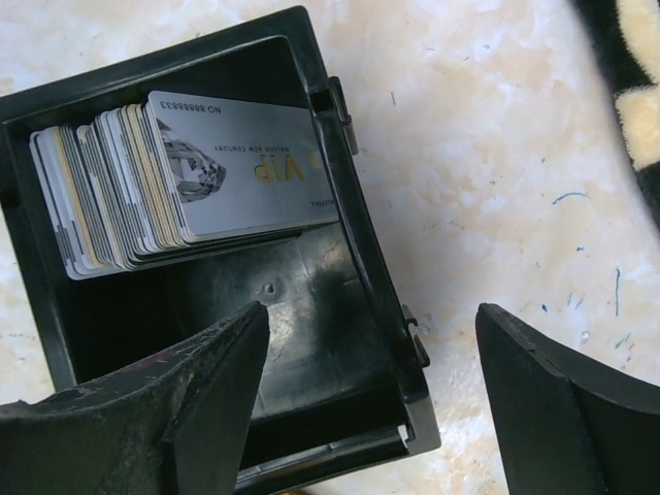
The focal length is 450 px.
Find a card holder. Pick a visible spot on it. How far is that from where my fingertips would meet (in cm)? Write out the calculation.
Where the fingertips would meet: at (374, 312), depth ~ 14.9 cm
Card holder: at (344, 411), depth ~ 21.4 cm
Ahead = object depth - fingertip depth = 21.4 - 14.9 = 6.5 cm
Right of the fingertips ~ -1.6 cm
Down from the fingertips ~ 5.7 cm
Total distance = sqrt(ahead**2 + right**2 + down**2) = sqrt(6.5**2 + (-1.6)**2 + 5.7**2) = 8.8 cm
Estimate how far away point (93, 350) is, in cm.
15.7
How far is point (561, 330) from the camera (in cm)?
22.9
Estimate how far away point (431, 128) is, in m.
0.230
